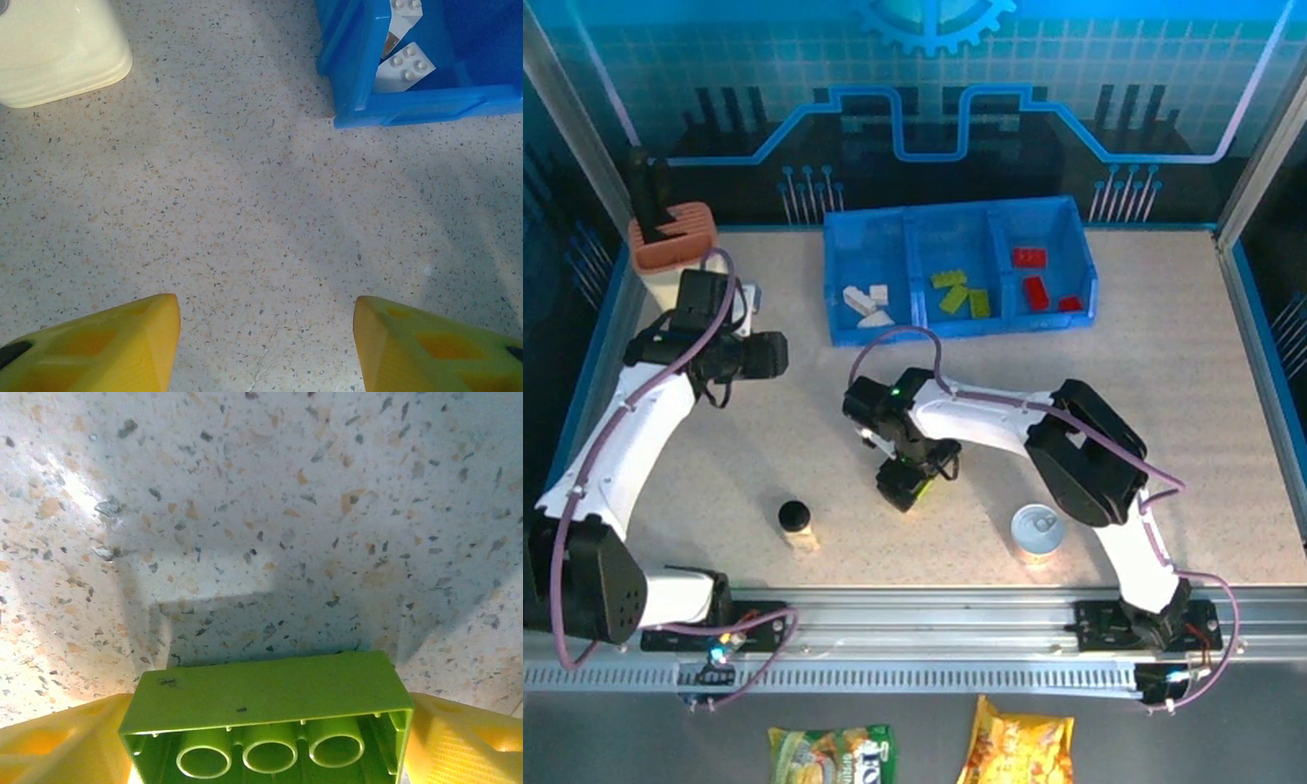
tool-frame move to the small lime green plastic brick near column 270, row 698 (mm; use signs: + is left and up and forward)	+0, +18, -13
